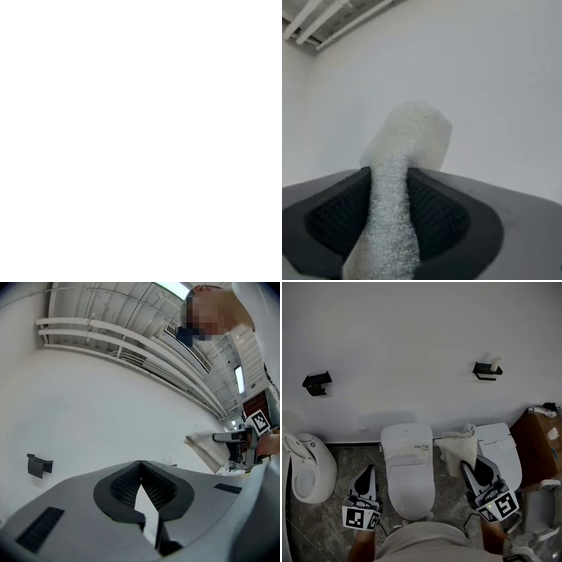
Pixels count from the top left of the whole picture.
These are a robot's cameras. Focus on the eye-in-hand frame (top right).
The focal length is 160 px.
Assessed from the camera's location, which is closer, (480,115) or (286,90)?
(480,115)

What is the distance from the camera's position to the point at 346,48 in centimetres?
152.0

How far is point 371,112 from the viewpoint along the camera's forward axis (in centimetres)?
114.9

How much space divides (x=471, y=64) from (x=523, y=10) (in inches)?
19.09

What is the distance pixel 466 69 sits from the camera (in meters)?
0.88

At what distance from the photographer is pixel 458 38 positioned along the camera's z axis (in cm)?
91.7

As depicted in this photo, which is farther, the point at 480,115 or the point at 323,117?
the point at 323,117

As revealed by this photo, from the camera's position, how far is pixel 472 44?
87.2cm

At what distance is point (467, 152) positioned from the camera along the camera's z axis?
0.82m

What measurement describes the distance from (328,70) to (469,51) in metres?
1.62

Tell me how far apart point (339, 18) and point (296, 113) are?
155.3cm

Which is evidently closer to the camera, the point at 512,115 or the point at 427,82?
the point at 512,115

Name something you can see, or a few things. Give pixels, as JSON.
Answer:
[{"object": "towel", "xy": [391, 227]}]

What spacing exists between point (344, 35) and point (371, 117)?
136.0 cm

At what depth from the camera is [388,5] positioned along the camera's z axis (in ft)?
4.30

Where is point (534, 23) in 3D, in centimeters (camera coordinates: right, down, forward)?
(66.9, -57.7, 70.7)

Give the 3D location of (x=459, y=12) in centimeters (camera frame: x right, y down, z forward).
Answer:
(30.6, -85.3, 92.8)

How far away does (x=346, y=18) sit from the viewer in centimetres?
175.2
